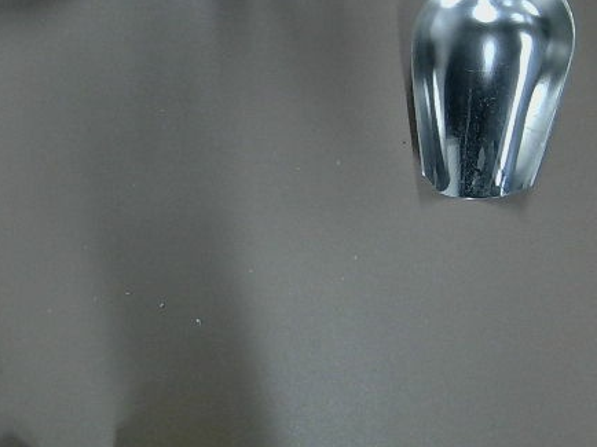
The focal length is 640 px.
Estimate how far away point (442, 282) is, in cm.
41.8
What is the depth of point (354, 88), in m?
0.430
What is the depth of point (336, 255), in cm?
42.4
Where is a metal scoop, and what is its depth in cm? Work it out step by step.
Location: (493, 43)
Endpoints: (427, 4), (566, 4)
Apparent span = 566 − 427 = 139 px
Real span ≈ 8.1 cm
Depth = focal length × real span / apparent span = 640 × 8.1 / 139 = 37.3 cm
